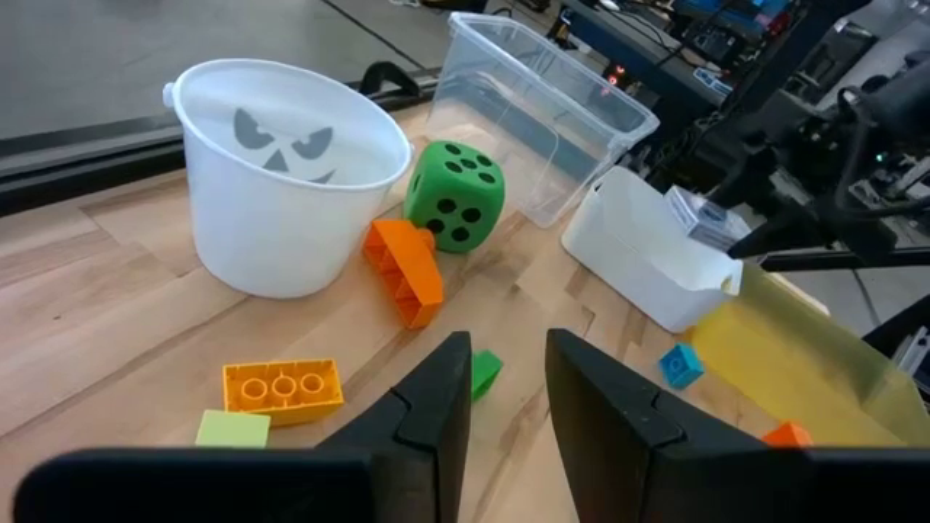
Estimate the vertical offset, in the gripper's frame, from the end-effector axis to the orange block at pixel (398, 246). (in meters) You'd move 0.063 m down.
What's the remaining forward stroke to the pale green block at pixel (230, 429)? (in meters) The pale green block at pixel (230, 429): 0.097 m.
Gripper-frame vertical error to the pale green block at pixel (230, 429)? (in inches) Shift 4.1 in down.
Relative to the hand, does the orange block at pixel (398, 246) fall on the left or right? Left, that's it.
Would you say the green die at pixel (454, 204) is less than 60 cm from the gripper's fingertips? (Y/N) Y.
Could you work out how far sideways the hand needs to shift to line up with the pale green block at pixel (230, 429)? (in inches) Something like 5.2 in left.
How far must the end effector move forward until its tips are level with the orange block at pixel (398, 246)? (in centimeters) Approx. 27.6 cm.
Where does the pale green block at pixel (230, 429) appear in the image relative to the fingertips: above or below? In the image, the pale green block at pixel (230, 429) is below the fingertips.
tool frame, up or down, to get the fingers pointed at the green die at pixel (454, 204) Shift down.
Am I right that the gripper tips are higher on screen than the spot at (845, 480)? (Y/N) Y.
